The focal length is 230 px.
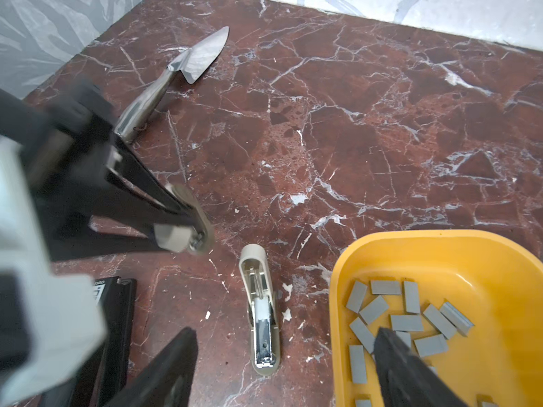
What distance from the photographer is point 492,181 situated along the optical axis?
10.34 inches

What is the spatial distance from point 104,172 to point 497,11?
573 millimetres

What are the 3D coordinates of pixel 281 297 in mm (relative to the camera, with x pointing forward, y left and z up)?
(244, -11, -92)

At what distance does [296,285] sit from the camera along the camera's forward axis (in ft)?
0.809

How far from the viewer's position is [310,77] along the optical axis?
1.241ft

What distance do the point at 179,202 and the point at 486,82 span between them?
1.442 ft

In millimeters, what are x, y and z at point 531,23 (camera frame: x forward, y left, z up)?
(346, -406, 263)

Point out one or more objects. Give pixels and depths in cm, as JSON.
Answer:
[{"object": "yellow tray", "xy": [427, 236], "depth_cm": 18.5}, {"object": "grey metal trowel", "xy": [190, 64], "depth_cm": 40.1}]

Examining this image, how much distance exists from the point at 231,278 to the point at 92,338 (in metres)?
0.178

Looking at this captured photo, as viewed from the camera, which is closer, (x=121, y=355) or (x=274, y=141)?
(x=121, y=355)

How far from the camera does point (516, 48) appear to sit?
34.3 cm

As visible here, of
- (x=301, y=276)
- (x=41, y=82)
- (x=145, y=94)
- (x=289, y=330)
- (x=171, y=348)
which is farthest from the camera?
(x=41, y=82)

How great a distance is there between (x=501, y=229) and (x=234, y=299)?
295 mm

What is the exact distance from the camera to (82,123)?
111mm

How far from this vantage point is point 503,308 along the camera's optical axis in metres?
0.193

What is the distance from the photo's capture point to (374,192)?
27.8cm

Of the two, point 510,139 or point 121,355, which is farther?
point 510,139

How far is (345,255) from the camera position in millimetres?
188
